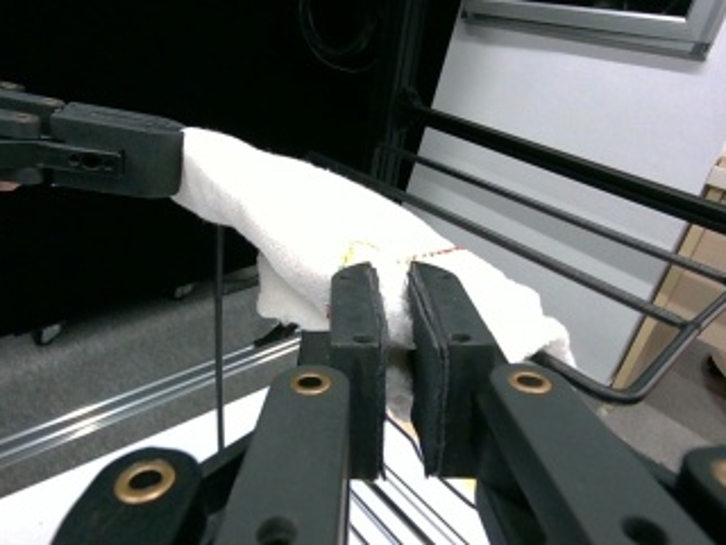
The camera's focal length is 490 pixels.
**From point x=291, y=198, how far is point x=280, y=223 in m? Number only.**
0.011

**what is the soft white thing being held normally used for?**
drying or wiping things

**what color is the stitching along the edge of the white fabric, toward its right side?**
red

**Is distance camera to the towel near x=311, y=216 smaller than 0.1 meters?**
nope

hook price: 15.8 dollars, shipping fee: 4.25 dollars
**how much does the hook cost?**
15.8 dollars

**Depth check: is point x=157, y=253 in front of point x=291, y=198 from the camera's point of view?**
nope

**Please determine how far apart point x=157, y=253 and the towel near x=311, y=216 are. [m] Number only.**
1.383

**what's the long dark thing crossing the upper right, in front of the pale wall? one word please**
bar

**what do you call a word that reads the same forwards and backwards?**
it's called a palindrome.

